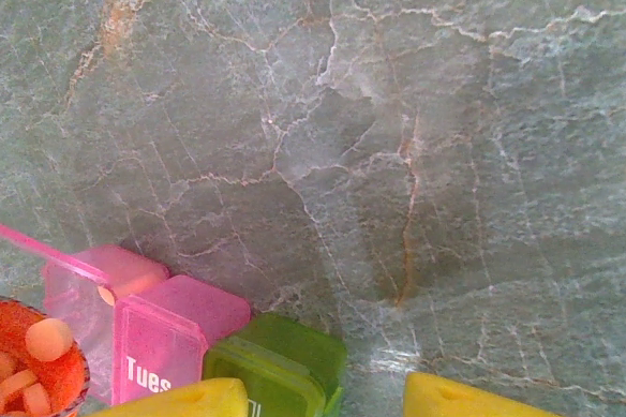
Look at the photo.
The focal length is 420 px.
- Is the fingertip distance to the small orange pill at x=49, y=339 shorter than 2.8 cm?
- No
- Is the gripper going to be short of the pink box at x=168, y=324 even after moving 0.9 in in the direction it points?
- No
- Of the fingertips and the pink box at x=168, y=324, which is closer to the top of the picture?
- The pink box at x=168, y=324
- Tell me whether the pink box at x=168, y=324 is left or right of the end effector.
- Left
